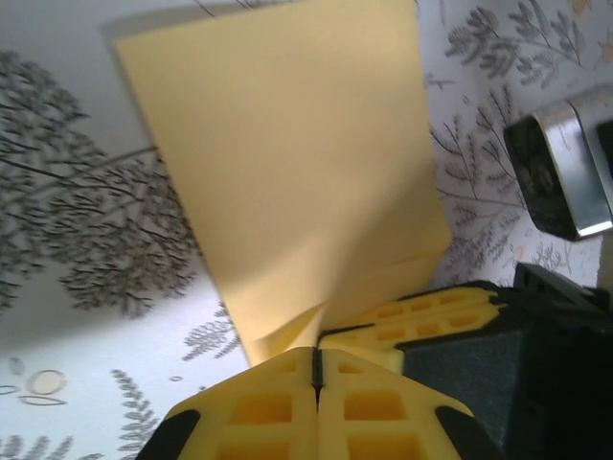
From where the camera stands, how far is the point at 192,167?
0.10m

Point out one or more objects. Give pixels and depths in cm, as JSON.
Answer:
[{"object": "paper", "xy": [288, 172], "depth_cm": 11.9}]

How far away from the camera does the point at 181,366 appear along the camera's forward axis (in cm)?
11.6

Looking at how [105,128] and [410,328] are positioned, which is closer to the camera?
[105,128]

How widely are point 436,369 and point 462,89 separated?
110mm

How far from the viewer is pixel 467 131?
0.16m

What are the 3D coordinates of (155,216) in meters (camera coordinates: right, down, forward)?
(-0.041, -0.004, 0.100)

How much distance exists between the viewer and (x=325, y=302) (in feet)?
0.46

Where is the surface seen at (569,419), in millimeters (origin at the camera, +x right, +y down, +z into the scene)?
(74, 53, 105)

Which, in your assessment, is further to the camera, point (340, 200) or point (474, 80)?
point (474, 80)

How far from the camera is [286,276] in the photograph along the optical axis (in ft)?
0.42

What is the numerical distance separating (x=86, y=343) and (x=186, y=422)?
55 mm

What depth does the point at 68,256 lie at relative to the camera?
0.09 metres

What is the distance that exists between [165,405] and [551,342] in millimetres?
116

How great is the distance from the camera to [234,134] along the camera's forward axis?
0.11 meters

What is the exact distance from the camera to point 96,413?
105 mm

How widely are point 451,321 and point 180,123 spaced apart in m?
0.10

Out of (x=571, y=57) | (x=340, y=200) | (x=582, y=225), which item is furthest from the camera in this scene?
(x=571, y=57)
